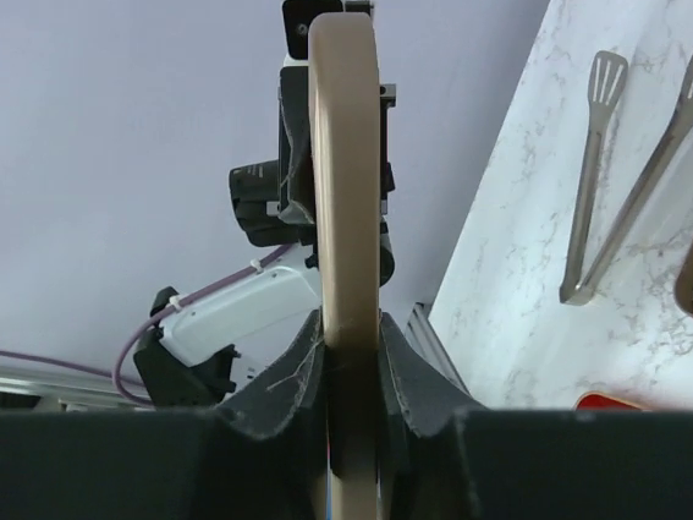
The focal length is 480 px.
Pixel x=262, y=224 is at a depth of 403mm.
The vector from pixel x=535, y=127 to pixel x=606, y=156 has a length of 163mm.
Measured from the camera, the farther of pixel x=568, y=241 and pixel x=511, y=71 is pixel x=511, y=71.
From the lens, pixel x=204, y=231 is about 817mm away.
Pixel x=604, y=91 appears at a camera distance of 498mm.
Seen from the camera, pixel x=535, y=127 lies at a depth of 650mm.
The estimated depth of pixel x=606, y=156 from the camera is 505mm.
From pixel x=262, y=224 to pixel x=604, y=91 it is 391mm.
